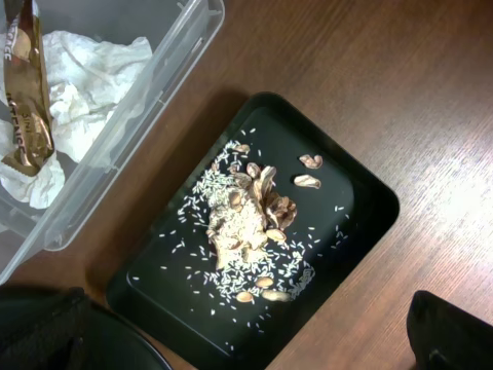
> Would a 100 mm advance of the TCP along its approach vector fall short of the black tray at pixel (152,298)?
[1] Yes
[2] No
[1]
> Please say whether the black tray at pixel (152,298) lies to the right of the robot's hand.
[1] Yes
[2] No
[2]
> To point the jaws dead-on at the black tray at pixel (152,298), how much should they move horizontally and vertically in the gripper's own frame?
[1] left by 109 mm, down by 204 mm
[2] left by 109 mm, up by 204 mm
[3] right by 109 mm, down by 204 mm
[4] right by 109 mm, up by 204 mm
[1]
